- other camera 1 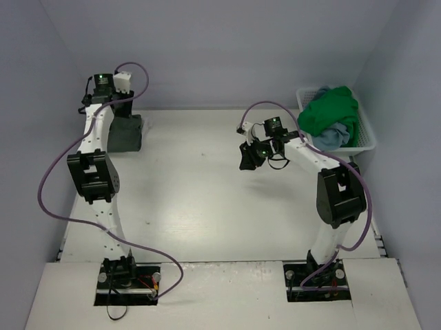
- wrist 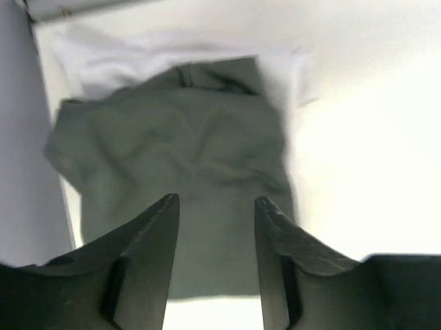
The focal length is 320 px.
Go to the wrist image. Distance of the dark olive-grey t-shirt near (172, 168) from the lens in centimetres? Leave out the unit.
24.1
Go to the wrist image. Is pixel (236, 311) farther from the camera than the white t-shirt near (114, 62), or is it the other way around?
pixel (236, 311)
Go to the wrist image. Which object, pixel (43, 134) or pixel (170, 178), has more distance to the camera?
pixel (43, 134)
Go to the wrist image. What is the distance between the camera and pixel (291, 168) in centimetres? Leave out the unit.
28.5
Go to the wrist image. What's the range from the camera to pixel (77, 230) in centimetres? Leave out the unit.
34.5
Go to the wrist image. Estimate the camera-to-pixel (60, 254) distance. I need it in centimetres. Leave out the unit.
35.3
